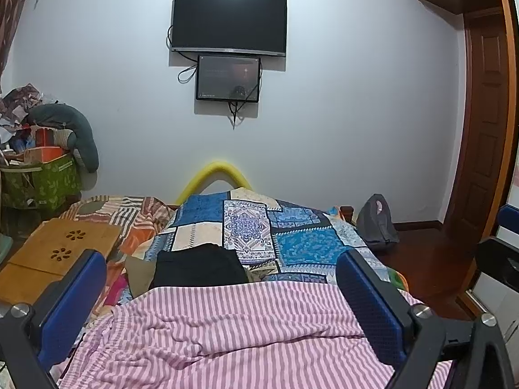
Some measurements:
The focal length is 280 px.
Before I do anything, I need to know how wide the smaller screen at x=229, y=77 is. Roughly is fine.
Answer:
My estimate is 38 cm.
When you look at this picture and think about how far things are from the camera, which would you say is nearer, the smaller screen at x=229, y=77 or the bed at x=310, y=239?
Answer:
Going with the bed.
